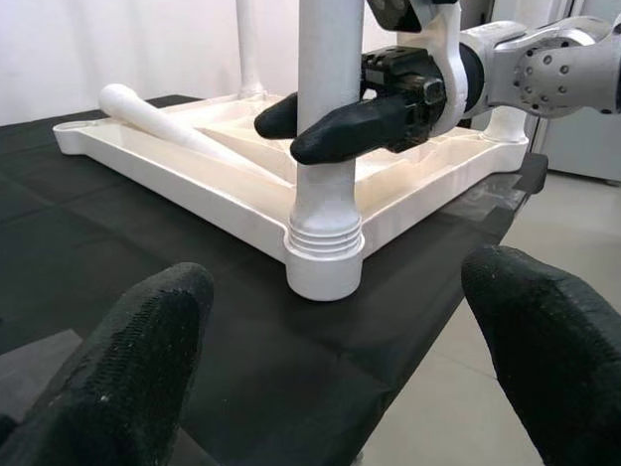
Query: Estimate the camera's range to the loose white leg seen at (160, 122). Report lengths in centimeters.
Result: The camera is 47.9cm from the loose white leg seen at (160, 122).
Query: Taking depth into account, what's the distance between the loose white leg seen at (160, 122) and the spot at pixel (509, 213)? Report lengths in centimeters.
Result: Somewhere around 39.9cm.
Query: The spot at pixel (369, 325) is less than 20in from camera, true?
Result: yes
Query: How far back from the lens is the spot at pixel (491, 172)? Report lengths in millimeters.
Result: It's 504mm away.
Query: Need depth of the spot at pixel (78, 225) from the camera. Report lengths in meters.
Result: The spot at pixel (78, 225) sits about 0.381m away.
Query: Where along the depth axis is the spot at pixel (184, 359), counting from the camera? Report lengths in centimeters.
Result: 8.1cm, roughly.
